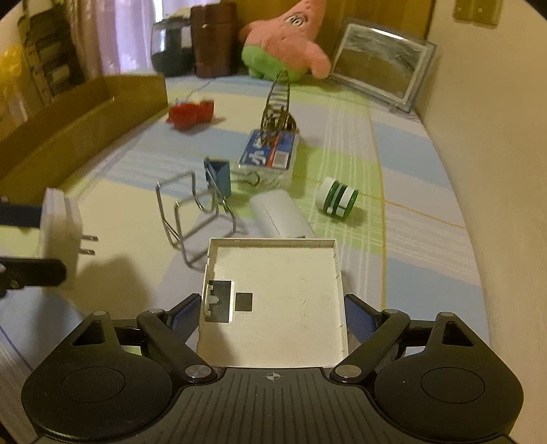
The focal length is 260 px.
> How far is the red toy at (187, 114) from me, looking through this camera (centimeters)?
31.3 centimeters.
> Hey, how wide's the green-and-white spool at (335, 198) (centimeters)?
3.4 centimeters.
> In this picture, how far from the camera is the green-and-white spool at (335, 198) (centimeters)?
21.8 centimeters.
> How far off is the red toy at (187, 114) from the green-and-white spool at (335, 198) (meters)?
0.239 meters.
